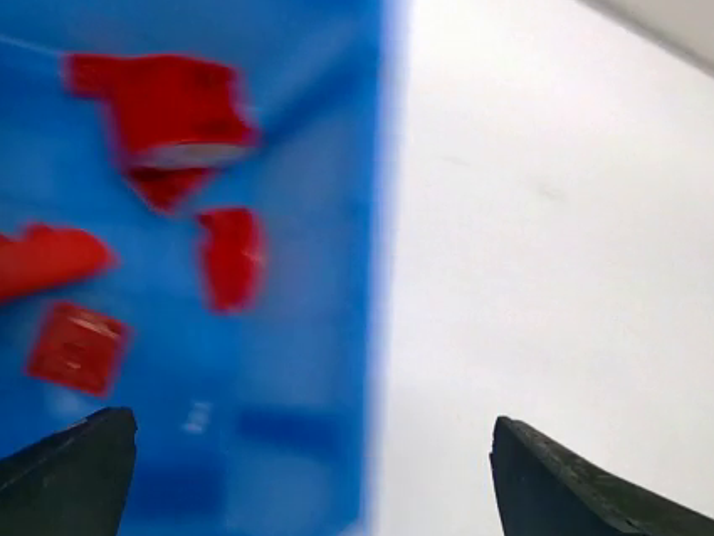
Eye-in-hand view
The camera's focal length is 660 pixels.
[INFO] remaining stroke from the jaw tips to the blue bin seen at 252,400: 9.1 centimeters.
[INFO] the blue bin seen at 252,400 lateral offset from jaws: Left 3.2 centimeters.
